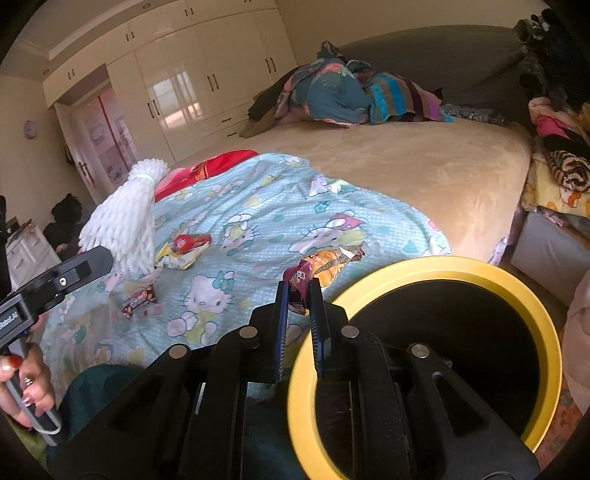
[request] Roughly how far is the point at <429, 251> from the yellow-rimmed black bin at <476, 267> in the actual scene?
(A) 7 cm
(B) 11 cm
(C) 4 cm
(D) 3 cm
[reply] B
[request] Roughly how far is the point at <186, 270> from the point at <434, 77> in the actual scene?
(A) 105 cm
(B) 163 cm
(C) 253 cm
[reply] B
[request] Roughly how far is the point at <315, 426> from the point at <294, 190> in the actual scene?
(A) 368 cm
(B) 177 cm
(C) 85 cm
(D) 41 cm
[reply] D
[request] Roughly how far is the point at <171, 164> from the point at <204, 117> in the actual scene?
(A) 71 cm
(B) 45 cm
(C) 28 cm
[reply] A
[request] Is the point at <204, 117> nearer to the camera than the yellow-rimmed black bin at <476, 267>, or the other way round?
(A) the yellow-rimmed black bin at <476, 267>
(B) the point at <204, 117>
[reply] A
[request] How far is the point at <294, 190> from where the picture was taken?
(A) 75 cm
(B) 46 cm
[reply] B
[request] Between the point at <429, 251> and the point at <315, 426>, which is at greater depth?
(A) the point at <315, 426>
(B) the point at <429, 251>
[reply] B
